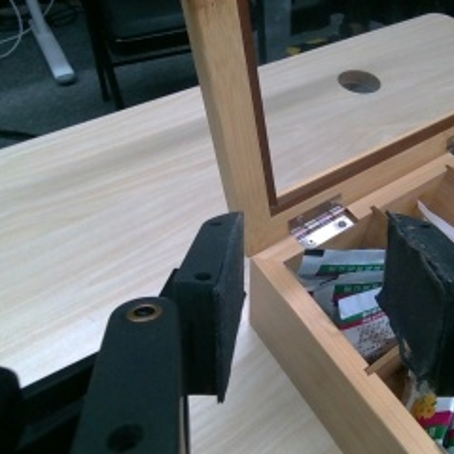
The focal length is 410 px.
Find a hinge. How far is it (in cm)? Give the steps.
Location: (324, 222)
Edges: (312, 209), (329, 237)
Apparent span = √((329 − 312)² + (237 − 209)²) = 33 px
Real span ≈ 1.8 cm
Depth = focal length × real span / apparent span = 410 × 1.8 / 33 = 22.4 cm
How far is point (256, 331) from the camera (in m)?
0.27
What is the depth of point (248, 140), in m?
0.18
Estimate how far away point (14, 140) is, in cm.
127.7
